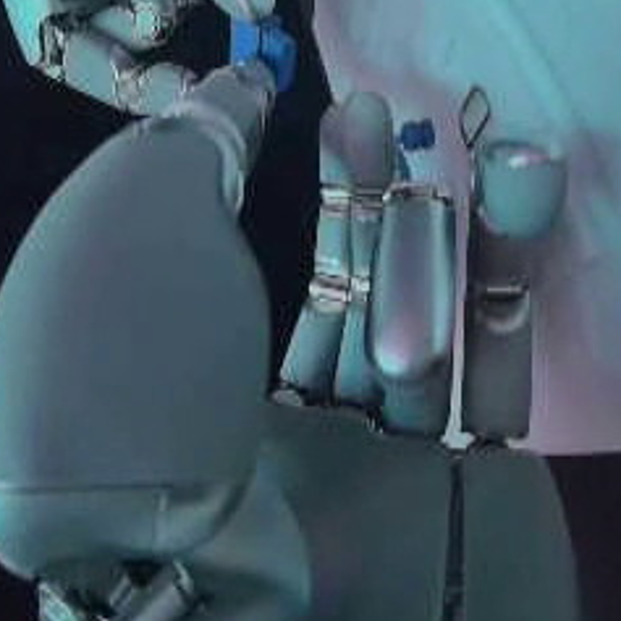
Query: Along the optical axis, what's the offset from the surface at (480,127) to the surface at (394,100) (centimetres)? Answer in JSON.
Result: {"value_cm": 7.6}
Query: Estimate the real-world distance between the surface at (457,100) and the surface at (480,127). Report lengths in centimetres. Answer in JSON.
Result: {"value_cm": 2.0}
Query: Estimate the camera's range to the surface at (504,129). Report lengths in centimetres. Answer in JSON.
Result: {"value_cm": 11.5}
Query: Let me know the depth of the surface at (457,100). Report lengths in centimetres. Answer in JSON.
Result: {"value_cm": 13.9}
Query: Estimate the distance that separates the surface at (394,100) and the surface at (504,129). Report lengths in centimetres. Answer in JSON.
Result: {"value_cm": 10.4}
